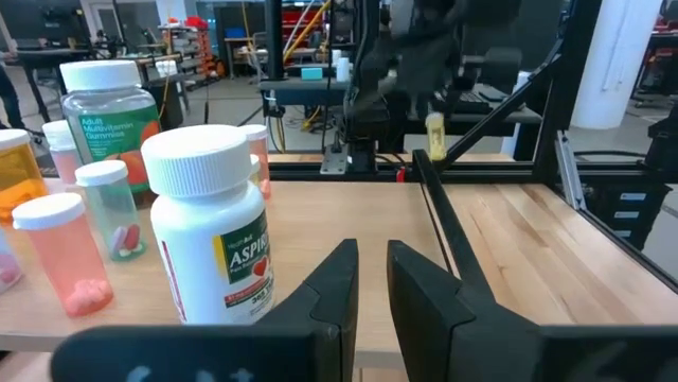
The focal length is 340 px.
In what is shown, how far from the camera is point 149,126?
10.87 inches

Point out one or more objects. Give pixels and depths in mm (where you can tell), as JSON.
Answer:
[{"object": "white aspirin bottle", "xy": [207, 228], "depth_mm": 141}, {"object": "clear gummy jar", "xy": [106, 106]}]

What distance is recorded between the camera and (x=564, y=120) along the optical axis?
622mm

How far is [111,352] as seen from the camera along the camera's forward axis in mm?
36

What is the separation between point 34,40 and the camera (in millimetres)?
3107

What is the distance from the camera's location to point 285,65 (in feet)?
3.433

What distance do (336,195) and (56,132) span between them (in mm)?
260

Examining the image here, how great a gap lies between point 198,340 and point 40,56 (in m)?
4.367

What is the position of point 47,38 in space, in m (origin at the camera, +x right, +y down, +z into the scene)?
(-2.753, -1.451, 3.173)

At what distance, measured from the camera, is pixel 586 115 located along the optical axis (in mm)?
3549

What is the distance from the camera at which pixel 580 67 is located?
1.906 ft

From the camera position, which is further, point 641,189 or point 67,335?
point 641,189

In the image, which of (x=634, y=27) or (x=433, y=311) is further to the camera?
(x=634, y=27)

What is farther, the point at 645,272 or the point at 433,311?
the point at 645,272

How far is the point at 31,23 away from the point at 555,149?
14.005 ft

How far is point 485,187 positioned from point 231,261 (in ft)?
1.983

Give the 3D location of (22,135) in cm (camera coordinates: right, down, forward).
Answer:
(-24.6, -4.6, 26.2)

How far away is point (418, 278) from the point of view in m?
0.077
